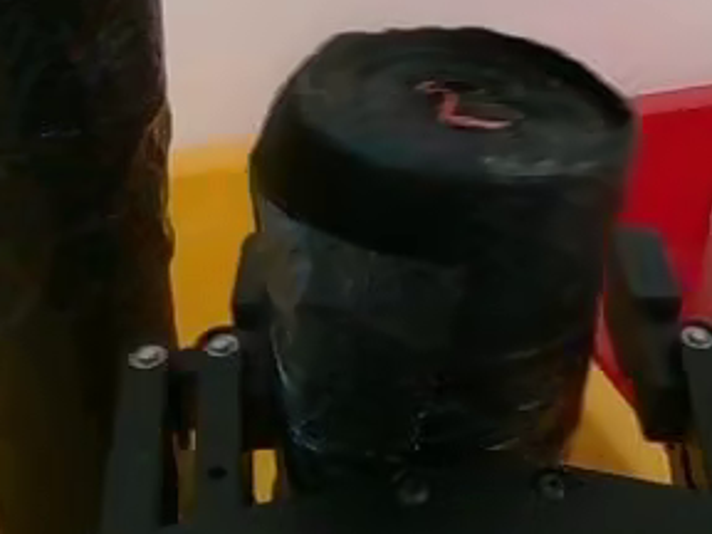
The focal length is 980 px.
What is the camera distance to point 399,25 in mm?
381

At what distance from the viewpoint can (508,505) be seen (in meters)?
0.11

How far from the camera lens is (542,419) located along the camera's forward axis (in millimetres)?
125

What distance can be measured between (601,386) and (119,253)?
0.11 m

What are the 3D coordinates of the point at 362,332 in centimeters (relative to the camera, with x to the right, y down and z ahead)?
(0.1, 0.7, 11.4)

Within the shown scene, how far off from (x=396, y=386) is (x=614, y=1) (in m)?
0.33

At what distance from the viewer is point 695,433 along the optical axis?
0.14 metres

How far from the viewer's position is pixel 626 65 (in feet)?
1.39

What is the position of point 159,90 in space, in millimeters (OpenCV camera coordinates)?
(-37, -34, 188)

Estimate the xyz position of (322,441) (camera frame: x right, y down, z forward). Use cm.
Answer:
(-0.4, 2.2, 12.6)

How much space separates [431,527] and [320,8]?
0.947 feet

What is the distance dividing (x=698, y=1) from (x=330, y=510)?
1.222 ft

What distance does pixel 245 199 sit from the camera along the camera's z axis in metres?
0.32

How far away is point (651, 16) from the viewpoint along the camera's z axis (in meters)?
0.41

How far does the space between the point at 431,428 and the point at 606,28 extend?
0.33m

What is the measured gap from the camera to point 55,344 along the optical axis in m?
0.19

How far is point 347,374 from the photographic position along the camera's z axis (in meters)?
0.12
